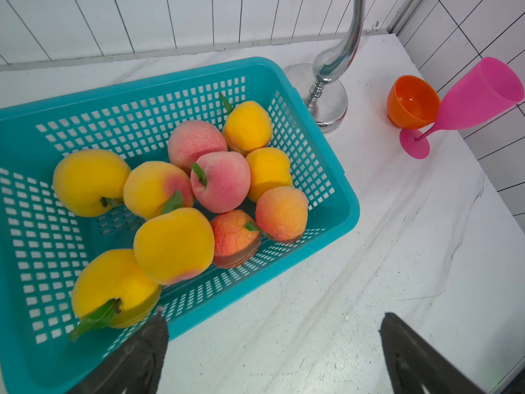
(1) Ignoring left-right and up-down, how far ahead of the fingers along the gripper's pointing direction is the tilted pink goblet located at (475,99)?
Solution: 30 cm
(2) vertical gripper-frame offset to the tilted pink goblet located at (475,99)?
Solution: up 6 cm
(3) Would moving the gripper 50 cm in its pointing direction leave it still before the turquoise basket located at (336,163)?
Solution: no
(4) Check: the turquoise basket located at (336,163) lies to the left of the end effector?
Solution: no
